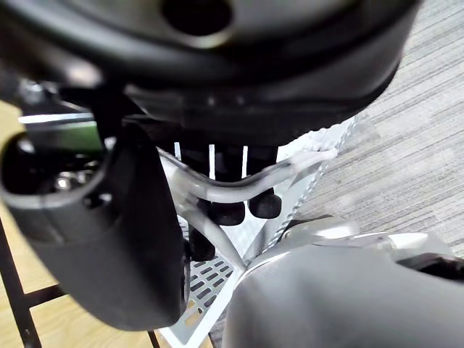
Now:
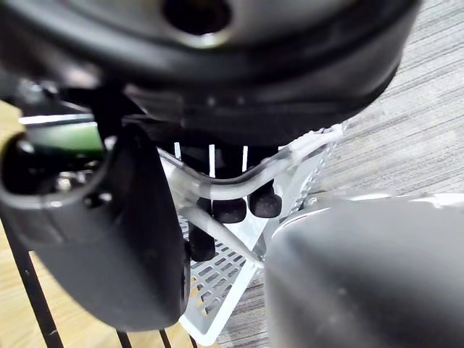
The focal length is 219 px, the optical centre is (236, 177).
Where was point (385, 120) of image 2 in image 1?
[380, 143]
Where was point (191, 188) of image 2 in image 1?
moved
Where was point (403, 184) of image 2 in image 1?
[407, 204]
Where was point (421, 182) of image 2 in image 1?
[425, 201]
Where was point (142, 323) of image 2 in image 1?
on the gripper
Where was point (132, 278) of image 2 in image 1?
on the gripper
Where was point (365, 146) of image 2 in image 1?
[364, 169]
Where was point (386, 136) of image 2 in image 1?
[384, 158]
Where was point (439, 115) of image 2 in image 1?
[434, 134]
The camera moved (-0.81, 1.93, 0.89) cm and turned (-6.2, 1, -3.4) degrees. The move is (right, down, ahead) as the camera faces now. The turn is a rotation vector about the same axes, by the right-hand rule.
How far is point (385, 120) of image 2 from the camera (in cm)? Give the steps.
In image 1: (380, 143)
Lens distortion: small
Corrected for the turn = (380, 143) rotated by (6.2, -1, 3.4) degrees = (380, 127)
Shift in y = 127 - 120 = 7 px, too small to triangulate
Estimated depth ≈ 69.3 cm
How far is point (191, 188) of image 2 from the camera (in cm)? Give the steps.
In image 1: it moved, so can't triangulate
Estimated depth ≈ 9.5 cm
